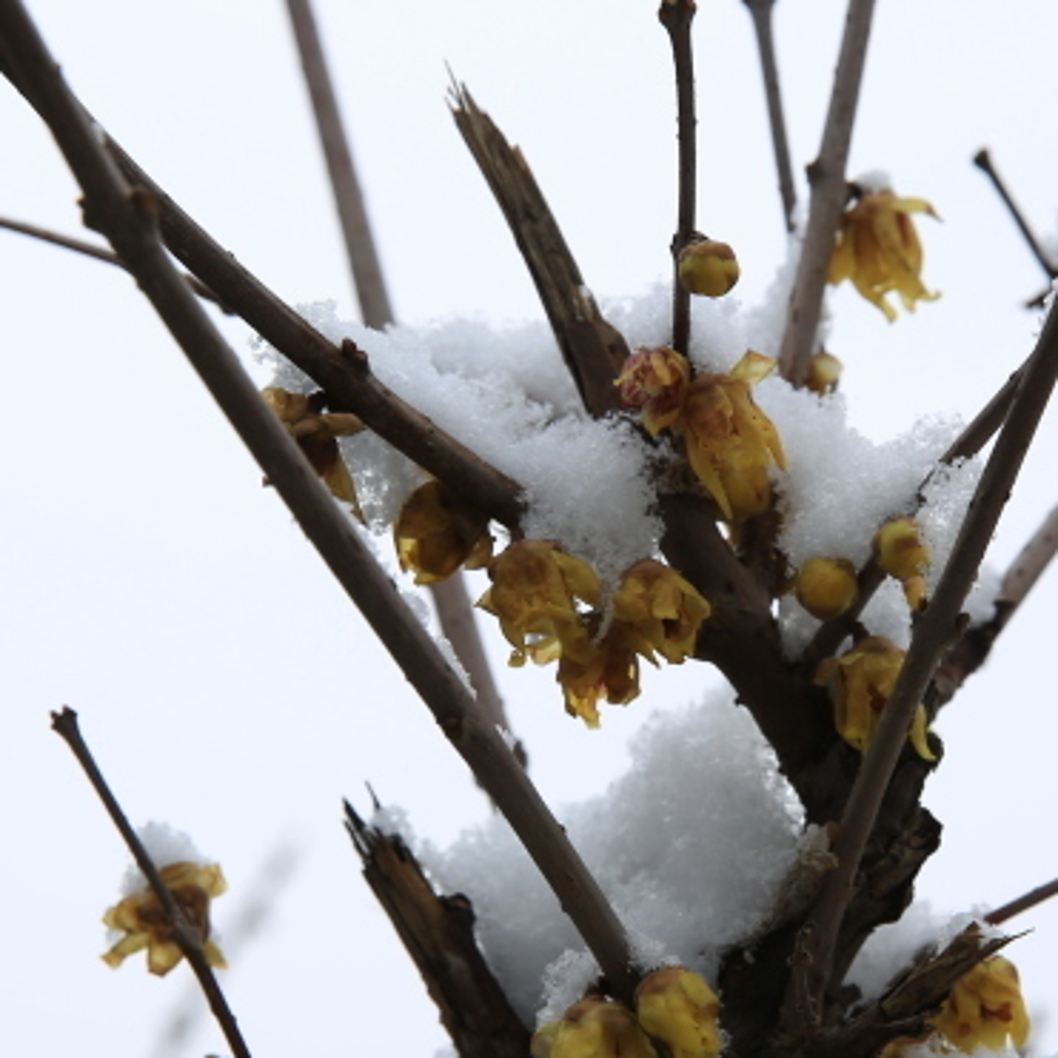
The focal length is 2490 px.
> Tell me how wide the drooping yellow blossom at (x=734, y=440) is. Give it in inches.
The drooping yellow blossom at (x=734, y=440): about 0.8 inches.
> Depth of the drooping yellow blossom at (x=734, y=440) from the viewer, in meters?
Close to 0.389 meters.
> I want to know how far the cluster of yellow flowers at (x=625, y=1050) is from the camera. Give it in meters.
0.373 meters or so.
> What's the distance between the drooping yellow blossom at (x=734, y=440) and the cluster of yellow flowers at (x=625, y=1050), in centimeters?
Close to 9.5 centimeters.
